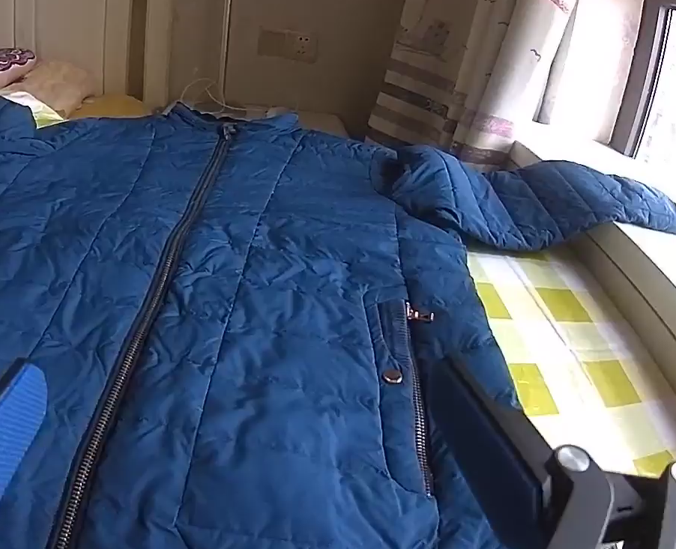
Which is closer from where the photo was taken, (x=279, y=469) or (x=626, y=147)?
(x=279, y=469)

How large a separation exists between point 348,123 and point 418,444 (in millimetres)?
1249

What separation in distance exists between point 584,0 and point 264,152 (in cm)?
79.1

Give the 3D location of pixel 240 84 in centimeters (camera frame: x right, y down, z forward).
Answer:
(-27.4, -56.1, 125.6)

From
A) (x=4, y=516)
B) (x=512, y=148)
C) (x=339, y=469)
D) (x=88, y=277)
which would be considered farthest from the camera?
(x=512, y=148)

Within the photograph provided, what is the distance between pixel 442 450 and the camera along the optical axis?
25.7 centimetres

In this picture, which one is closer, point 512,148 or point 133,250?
point 133,250

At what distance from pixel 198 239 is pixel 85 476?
22.6 centimetres

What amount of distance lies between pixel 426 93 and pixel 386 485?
38.04 inches

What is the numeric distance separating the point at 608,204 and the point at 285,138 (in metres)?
0.438

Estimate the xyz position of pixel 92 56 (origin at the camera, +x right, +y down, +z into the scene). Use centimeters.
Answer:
(-69.8, -64.0, 110.0)

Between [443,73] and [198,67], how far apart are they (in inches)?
27.84

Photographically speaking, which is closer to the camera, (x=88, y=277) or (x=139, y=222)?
(x=88, y=277)

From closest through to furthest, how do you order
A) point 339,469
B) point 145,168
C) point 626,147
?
point 339,469
point 145,168
point 626,147

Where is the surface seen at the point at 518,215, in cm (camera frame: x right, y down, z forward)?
(23.0, -6.8, 54.9)

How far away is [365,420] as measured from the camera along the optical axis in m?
0.259

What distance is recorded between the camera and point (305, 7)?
115.3 centimetres

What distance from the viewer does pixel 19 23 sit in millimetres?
984

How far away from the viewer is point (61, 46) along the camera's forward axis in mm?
1058

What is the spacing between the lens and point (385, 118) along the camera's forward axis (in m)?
1.087

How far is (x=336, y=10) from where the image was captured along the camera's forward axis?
3.837ft

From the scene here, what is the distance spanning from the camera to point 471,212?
0.494 metres

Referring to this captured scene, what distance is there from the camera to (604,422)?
319 mm
